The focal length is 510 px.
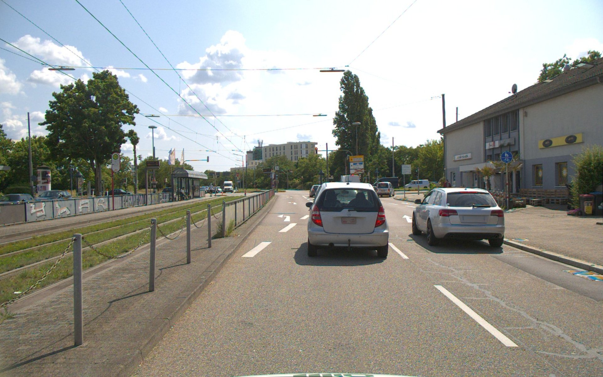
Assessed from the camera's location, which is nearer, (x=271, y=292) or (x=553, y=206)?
(x=271, y=292)

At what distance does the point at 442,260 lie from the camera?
10633 millimetres

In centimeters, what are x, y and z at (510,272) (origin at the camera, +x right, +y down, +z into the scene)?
(367, 149, 911)

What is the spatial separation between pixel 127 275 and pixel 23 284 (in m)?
2.01

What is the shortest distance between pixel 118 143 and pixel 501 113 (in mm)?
39532

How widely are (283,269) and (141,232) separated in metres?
9.88

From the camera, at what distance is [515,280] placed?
8382 mm

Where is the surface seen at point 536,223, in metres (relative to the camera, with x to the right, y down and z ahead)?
(8.55, 1.33, 18.84)

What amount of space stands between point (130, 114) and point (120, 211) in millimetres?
29808

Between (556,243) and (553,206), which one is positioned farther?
(553,206)

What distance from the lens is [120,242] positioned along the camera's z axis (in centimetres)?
1483

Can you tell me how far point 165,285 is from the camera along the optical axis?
720 centimetres

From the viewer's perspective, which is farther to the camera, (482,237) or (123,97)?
(123,97)

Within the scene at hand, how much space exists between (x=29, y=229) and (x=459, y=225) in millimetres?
15153

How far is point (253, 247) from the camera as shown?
12.6m

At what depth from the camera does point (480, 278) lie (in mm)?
8462

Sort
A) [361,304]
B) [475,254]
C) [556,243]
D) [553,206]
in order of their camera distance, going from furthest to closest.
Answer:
[553,206]
[556,243]
[475,254]
[361,304]

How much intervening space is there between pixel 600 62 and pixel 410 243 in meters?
28.4

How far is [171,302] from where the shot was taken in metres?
6.14

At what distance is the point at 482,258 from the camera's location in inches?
428

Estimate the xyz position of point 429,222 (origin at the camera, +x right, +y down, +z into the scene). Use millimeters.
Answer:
(3363, 967, 13898)

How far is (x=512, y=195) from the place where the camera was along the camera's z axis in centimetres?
3144

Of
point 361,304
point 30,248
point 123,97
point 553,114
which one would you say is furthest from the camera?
point 123,97
